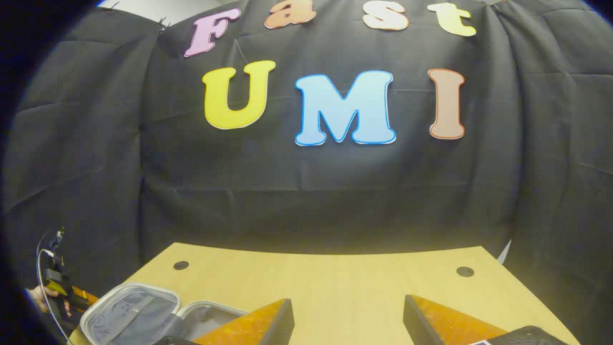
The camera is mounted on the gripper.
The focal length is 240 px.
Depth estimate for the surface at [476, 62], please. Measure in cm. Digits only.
62.4
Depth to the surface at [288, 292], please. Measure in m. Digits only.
0.477
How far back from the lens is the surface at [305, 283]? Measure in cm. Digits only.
51.2
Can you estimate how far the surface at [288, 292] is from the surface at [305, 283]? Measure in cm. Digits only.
5.5
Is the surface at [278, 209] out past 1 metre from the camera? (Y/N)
N
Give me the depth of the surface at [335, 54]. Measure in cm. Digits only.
74.9
